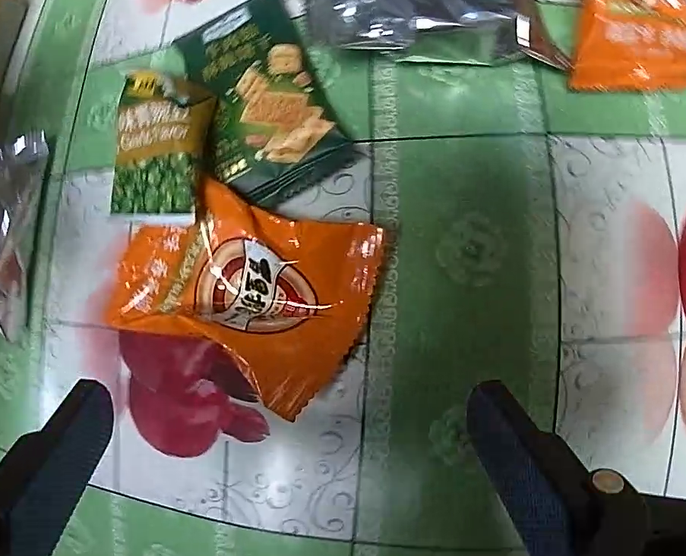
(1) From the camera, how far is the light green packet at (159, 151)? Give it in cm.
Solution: 14.5cm
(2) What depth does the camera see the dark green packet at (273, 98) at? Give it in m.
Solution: 0.153m
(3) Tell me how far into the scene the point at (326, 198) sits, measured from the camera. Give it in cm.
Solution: 15.5cm
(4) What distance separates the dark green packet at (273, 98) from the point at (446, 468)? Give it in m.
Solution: 0.135m
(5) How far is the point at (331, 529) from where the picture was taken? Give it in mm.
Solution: 140mm
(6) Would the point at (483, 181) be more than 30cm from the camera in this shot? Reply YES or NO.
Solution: NO
